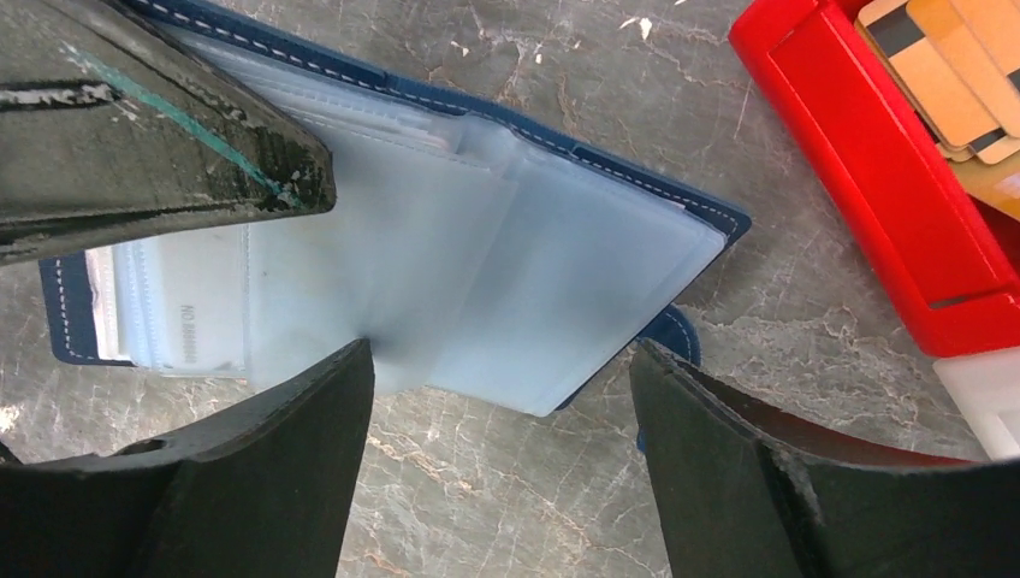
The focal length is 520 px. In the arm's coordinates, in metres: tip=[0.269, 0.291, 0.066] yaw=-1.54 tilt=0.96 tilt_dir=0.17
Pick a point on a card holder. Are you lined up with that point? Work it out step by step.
Card holder: pixel (504, 247)
Spot straight below the gripper: (503, 348)
Gap right in the image ≈ 0.006 m
Gap up in the image ≈ 0.026 m
Image right, in the arm's axes = (cos(yaw), sin(yaw)) = (cos(-1.54), sin(-1.54)) = (0.031, -1.000)
Image up, in the arm's axes = (-sin(yaw), cos(yaw)) = (1.000, 0.031)
Move = gap right * image right + gap up * image up = 0.006 * (0.031, -1.000) + 0.026 * (1.000, 0.031) = (0.026, -0.005) m
Goal = tip + move = (0.269, 0.291) + (0.026, -0.005) = (0.295, 0.286) m
Distance to move = sqrt(0.026^2 + (-0.005)^2) = 0.026 m
Lined up (within 0.02 m)? 0.026 >= 0.02, so no
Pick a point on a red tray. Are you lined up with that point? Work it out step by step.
Red tray: pixel (940, 243)
Spot straight below the gripper: (503, 348)
Gap right in the image ≈ 0.120 m
Gap up in the image ≈ 0.028 m
Image right, in the arm's axes = (cos(yaw), sin(yaw)) = (cos(-1.54), sin(-1.54)) = (0.031, -1.000)
Image up, in the arm's axes = (-sin(yaw), cos(yaw)) = (1.000, 0.031)
Move = gap right * image right + gap up * image up = 0.120 * (0.031, -1.000) + 0.028 * (1.000, 0.031) = (0.032, -0.119) m
Goal = tip + move = (0.269, 0.291) + (0.032, -0.119) = (0.301, 0.172) m
Distance to move = sqrt(0.032^2 + (-0.119)^2) = 0.123 m
Lined up (within 0.02 m)? 0.123 >= 0.02, so no
